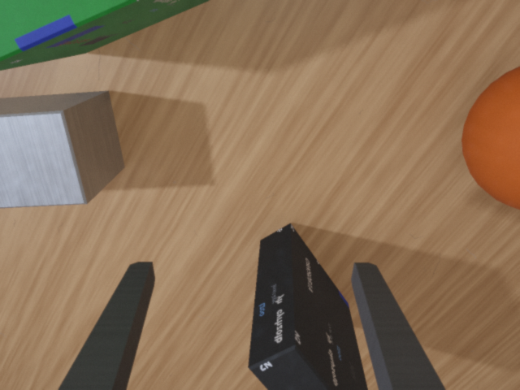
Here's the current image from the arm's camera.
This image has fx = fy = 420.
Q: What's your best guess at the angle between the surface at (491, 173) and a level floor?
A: 63°
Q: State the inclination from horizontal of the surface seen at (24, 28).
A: 0°
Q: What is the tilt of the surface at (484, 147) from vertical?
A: 20°
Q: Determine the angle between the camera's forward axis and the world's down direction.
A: 23°
